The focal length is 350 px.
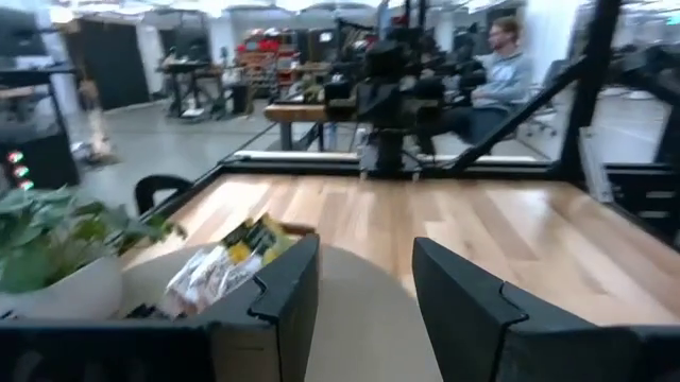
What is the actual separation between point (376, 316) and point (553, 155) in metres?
0.58

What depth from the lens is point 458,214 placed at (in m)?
0.55

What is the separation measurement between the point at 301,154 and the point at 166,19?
4490mm

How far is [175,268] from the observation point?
415 millimetres

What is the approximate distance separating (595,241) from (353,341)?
0.38m

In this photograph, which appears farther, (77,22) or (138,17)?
(138,17)

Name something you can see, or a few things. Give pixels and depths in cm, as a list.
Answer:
- tea [221,268]: 28.4 cm

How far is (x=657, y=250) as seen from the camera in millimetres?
439

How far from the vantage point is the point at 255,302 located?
0.206 ft

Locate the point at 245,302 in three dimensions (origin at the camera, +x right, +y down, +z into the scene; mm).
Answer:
(-18, 20, 63)

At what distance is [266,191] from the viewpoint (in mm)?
651

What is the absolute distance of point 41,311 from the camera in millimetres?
292

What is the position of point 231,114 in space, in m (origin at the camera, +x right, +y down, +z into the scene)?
(-1.492, -1.070, 4.601)

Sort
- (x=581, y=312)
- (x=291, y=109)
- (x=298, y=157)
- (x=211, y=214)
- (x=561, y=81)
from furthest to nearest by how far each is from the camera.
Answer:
(x=291, y=109), (x=298, y=157), (x=561, y=81), (x=211, y=214), (x=581, y=312)

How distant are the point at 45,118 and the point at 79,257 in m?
3.63

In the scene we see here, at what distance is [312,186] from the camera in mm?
679

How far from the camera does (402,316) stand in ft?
1.11

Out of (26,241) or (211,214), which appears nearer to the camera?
(26,241)
